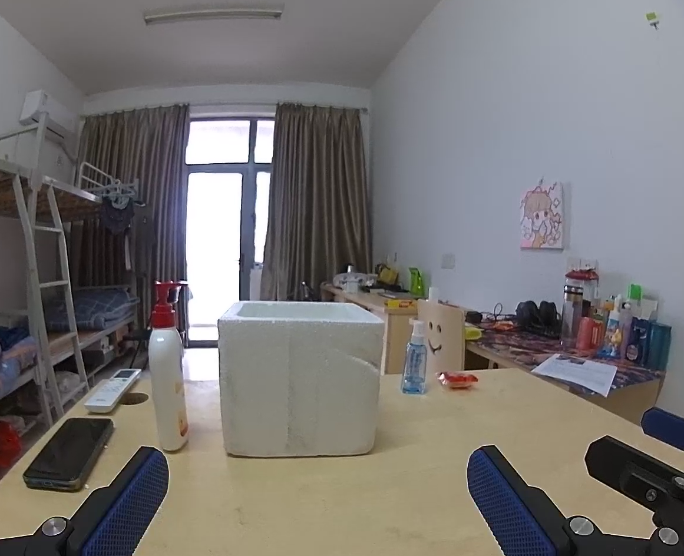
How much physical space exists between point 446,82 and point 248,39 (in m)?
1.922

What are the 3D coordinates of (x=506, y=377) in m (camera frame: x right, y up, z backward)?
(0.373, -0.207, -0.731)

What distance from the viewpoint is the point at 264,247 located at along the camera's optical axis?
3.805 metres

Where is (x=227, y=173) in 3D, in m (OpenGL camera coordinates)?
(-1.260, 1.218, -3.849)

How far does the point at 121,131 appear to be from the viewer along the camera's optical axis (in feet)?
10.933

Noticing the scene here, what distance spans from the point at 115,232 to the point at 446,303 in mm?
2612

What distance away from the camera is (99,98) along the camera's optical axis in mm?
3249

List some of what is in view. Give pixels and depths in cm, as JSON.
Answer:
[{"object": "remote control", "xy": [112, 389], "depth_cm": 48.6}, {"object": "red packet", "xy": [457, 381], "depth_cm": 63.7}, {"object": "lotion bottle", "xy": [168, 368], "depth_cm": 36.0}, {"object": "wooden table", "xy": [314, 550], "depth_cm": 22.6}, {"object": "white foam box", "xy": [300, 377], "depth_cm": 37.1}, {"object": "small spray bottle", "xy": [416, 358], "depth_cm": 61.9}]

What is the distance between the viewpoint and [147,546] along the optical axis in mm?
199

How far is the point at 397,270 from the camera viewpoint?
128.63 inches

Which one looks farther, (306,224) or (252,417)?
(306,224)

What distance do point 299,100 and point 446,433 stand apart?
4.140 m

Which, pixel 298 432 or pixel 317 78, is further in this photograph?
pixel 317 78

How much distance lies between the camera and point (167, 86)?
11.368 ft

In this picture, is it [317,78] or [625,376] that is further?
[317,78]

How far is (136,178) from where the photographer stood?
3.396 m

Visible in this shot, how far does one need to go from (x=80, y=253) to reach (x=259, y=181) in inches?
85.80

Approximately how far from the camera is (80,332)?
2354 millimetres
